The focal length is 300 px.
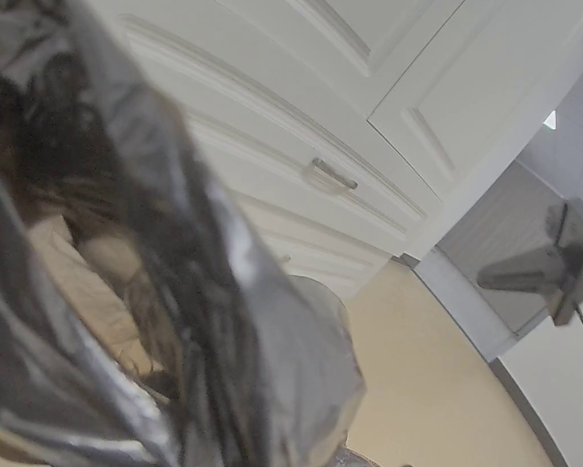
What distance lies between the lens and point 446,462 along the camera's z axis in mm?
620

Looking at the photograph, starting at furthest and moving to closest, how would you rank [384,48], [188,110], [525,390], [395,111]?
[525,390]
[395,111]
[384,48]
[188,110]

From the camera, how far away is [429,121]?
0.52 m

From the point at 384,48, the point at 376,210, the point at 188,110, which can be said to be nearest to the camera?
the point at 188,110

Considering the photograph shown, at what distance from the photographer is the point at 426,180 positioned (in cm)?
62.5

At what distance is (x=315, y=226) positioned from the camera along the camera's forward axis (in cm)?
54.9

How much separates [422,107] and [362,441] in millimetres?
654

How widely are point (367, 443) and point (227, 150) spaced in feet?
2.02

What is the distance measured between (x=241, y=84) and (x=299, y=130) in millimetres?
104

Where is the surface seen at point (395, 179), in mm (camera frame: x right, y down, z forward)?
(196, -107, 556)

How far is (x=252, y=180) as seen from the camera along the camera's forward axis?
1.358ft

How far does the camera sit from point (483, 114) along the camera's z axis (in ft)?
1.88

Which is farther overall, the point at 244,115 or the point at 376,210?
the point at 376,210

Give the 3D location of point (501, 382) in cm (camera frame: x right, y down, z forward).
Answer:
(148.6, 94.8, 162.8)

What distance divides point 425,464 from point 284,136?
2.615ft

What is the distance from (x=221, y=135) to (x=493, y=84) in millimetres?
556

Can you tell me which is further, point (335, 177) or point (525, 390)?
point (525, 390)

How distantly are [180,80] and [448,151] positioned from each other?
1.812 feet

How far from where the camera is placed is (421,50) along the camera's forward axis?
0.41m

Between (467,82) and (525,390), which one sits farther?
(525,390)

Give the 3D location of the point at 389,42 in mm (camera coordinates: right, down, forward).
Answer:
(137, -268, 379)

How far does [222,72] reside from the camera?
0.994 ft

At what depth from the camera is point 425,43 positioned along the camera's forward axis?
403 mm
